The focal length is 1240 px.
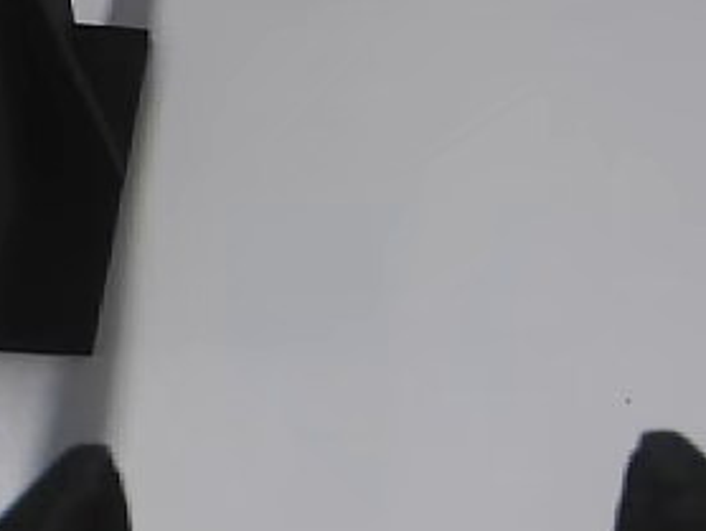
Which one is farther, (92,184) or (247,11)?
(247,11)

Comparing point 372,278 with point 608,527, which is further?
point 372,278

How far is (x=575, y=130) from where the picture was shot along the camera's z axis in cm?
49.3

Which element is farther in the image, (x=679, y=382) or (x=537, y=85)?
(x=537, y=85)

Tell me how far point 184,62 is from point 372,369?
0.162m

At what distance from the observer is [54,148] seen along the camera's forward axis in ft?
1.464

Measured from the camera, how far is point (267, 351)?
0.420m

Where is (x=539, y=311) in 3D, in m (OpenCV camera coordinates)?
(0.066, 0.016, 0.437)

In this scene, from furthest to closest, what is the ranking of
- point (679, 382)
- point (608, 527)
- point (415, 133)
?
point (415, 133) > point (679, 382) > point (608, 527)

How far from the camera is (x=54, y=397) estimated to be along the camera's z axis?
404mm

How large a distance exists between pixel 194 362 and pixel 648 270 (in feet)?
0.549

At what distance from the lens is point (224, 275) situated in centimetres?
43.8

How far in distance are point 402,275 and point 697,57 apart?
17.9cm

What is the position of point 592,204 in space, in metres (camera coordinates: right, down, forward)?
(0.091, -0.023, 0.470)

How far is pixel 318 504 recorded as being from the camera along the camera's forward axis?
1.266 ft

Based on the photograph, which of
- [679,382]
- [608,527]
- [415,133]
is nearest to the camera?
[608,527]

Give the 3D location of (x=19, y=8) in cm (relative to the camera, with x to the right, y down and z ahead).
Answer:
(-10.5, -8.0, 39.7)

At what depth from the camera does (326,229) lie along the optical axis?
1.489 ft

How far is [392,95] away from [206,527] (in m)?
0.200

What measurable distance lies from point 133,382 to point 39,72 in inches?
4.24

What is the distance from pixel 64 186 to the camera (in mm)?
454

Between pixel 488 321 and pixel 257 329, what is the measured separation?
3.16 inches

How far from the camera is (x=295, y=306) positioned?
0.432m
